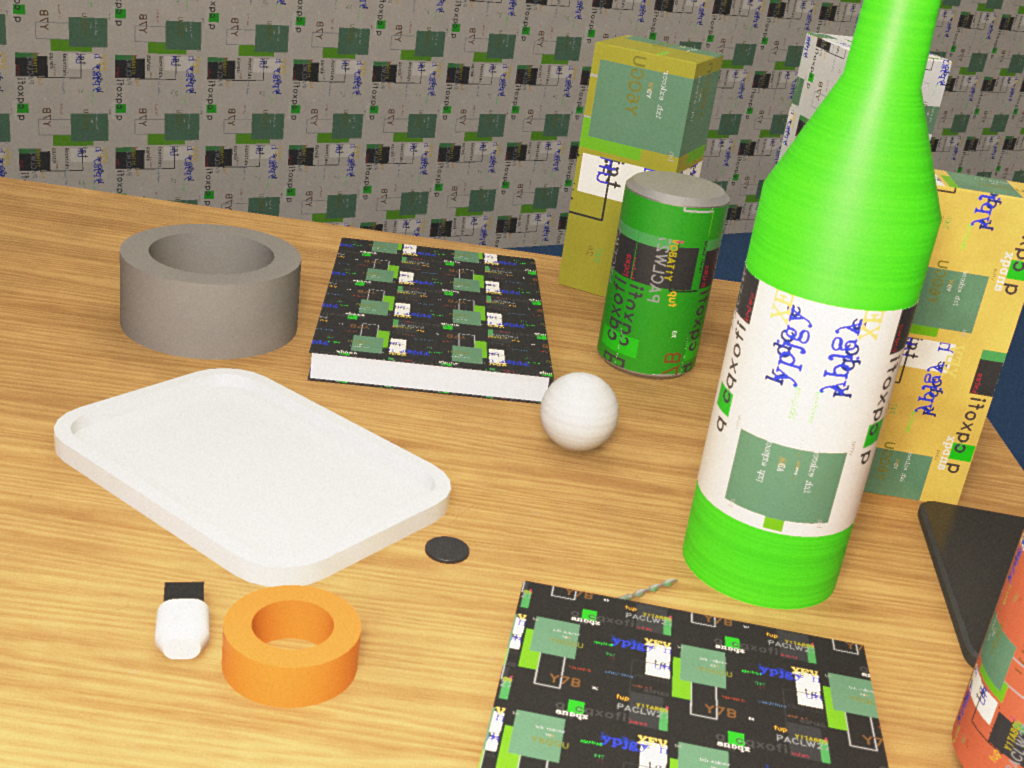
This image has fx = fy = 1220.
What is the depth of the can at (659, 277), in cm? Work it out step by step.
Real span ≈ 13.2 cm
Edges: (640, 377), (681, 173)
Span in pixels = √((681 − 640)² + (377 − 173)²) = 208 px
Depth = focal length × real span / span in pixels = 1220 × 13.2 / 208 = 77.4 cm
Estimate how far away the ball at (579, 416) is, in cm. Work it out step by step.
Real span ≈ 4.3 cm
Edges: (579, 372), (579, 450)
Span in pixels = 450 − 372 = 78 px
Depth = focal length × real span / span in pixels = 1220 × 4.3 / 78 = 67.3 cm
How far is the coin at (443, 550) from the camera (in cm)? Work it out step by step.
Real span ≈ 2.1 cm
Edges: (425, 550), (469, 550)
Span in pixels = 469 − 425 = 44 px
Depth = focal length × real span / span in pixels = 1220 × 2.1 / 44 = 58.2 cm
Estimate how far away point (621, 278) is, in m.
0.770
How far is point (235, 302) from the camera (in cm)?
71.8
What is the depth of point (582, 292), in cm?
91.9
